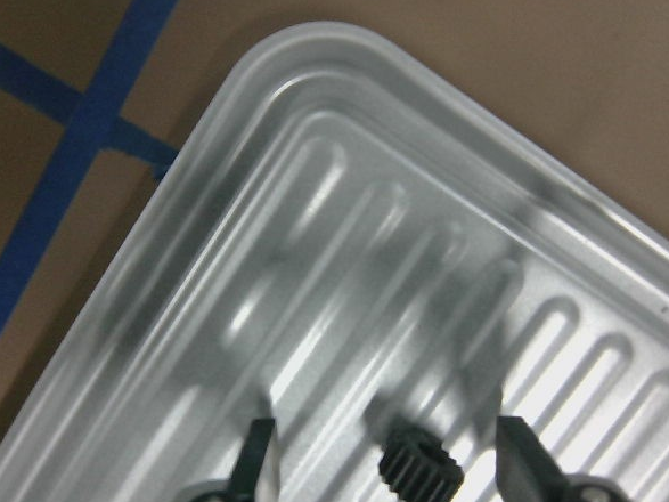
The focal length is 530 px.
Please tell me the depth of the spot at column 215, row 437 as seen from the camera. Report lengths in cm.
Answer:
about 15.5 centimeters
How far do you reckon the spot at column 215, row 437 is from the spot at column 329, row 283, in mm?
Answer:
about 56 millimeters
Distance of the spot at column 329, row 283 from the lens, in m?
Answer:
about 0.149 meters
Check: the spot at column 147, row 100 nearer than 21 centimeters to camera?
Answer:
yes
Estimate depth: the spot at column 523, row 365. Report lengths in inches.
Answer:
about 6.1 inches
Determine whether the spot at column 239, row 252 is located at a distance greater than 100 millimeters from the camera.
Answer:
yes
